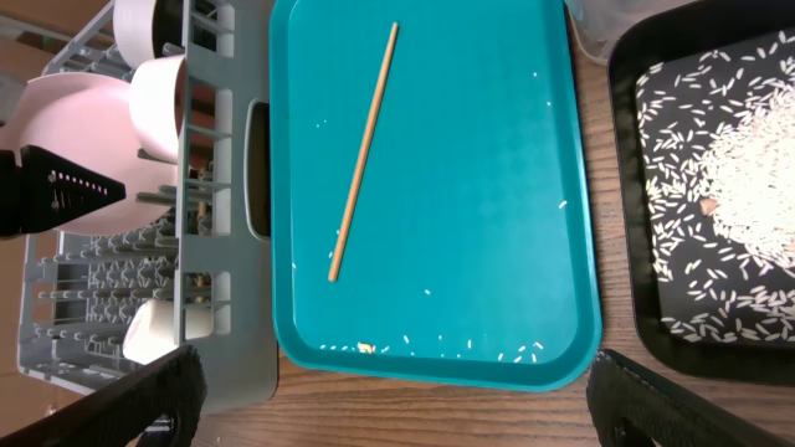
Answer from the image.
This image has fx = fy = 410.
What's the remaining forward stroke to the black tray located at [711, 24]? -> 165 mm.
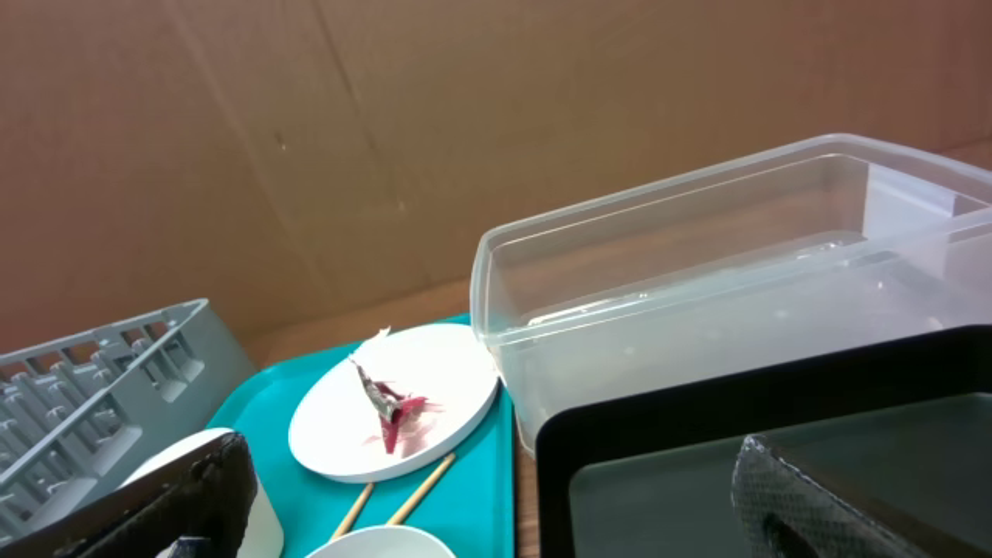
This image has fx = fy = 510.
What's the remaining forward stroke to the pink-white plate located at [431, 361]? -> 313 mm.
